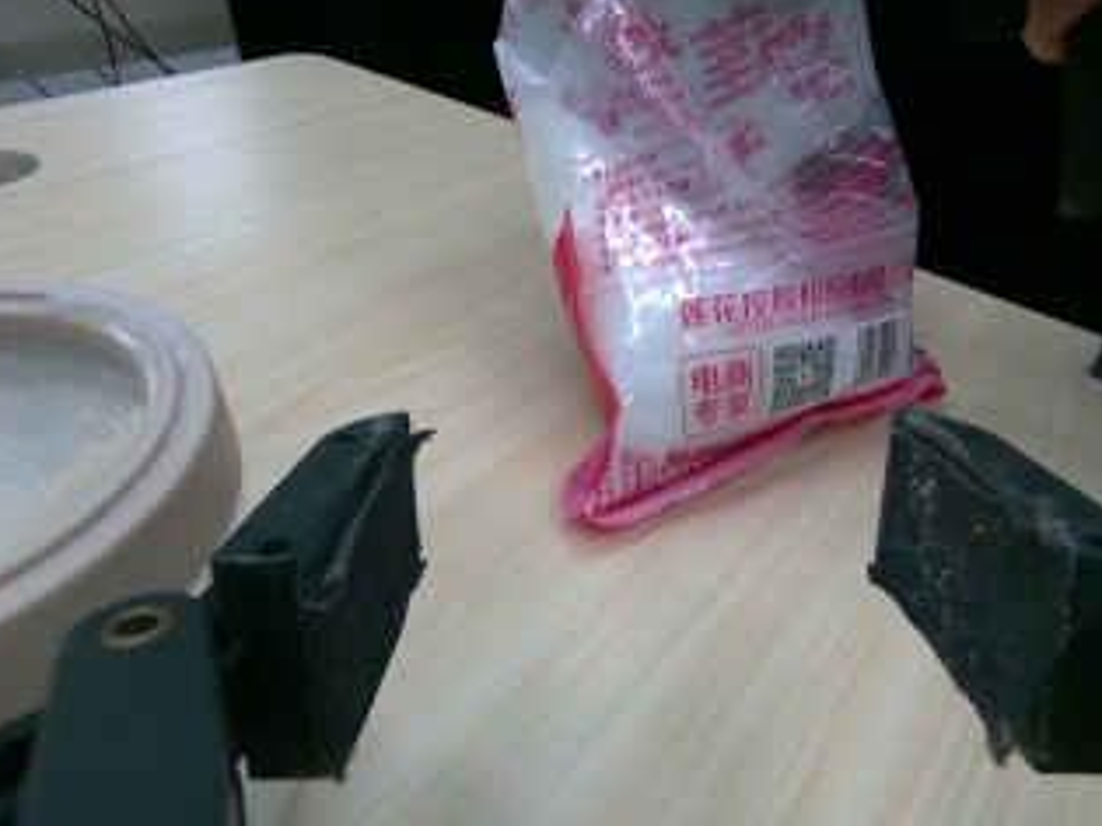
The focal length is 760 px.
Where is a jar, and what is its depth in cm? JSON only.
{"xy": [22, 442], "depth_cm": 12.7}
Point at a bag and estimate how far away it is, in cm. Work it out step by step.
Position in the image: (722, 211)
Opposite edges: (555, 258), (915, 205)
Apparent size = √((915 − 555)² + (258 − 205)²) = 364 px
Actual size ≈ 12.3 cm
Depth = focal length × actual size ÷ apparent size = 760 × 12.3 ÷ 364 = 25.7 cm
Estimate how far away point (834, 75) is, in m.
0.249
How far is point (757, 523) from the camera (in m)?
0.226
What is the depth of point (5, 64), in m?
1.314
